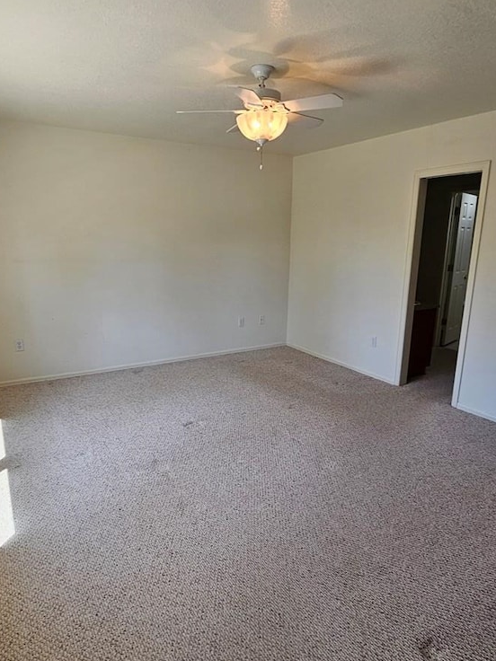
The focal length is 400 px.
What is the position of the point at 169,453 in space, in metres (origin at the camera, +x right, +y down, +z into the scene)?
(-0.55, 0.87, 2.81)

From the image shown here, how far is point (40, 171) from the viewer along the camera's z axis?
3813 mm

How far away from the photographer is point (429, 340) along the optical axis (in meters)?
4.58

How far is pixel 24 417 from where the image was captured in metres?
3.34

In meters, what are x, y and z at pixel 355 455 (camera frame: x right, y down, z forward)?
(0.75, 0.88, 2.82)

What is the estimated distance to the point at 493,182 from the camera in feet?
10.4

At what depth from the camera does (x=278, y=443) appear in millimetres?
2980

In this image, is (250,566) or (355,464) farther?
(355,464)

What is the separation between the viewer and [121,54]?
2.22 meters

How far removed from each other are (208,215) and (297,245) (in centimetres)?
125

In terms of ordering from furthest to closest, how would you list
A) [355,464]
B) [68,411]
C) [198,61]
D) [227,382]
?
[227,382], [68,411], [355,464], [198,61]

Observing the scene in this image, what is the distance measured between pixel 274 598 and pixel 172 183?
400 centimetres

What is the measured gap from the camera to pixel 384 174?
13.3ft

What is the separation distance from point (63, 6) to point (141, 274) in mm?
2819

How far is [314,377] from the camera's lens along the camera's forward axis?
4380 millimetres

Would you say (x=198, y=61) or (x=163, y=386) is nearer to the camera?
(x=198, y=61)

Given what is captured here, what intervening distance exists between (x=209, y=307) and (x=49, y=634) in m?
3.72

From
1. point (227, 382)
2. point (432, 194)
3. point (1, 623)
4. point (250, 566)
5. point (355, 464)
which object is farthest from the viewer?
point (432, 194)

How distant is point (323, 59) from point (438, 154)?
71.4 inches

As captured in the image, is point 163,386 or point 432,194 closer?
point 163,386

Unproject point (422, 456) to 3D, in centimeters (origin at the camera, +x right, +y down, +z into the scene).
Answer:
(123, 89, 282)

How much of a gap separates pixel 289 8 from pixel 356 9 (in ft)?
0.94

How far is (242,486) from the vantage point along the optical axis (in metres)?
2.46
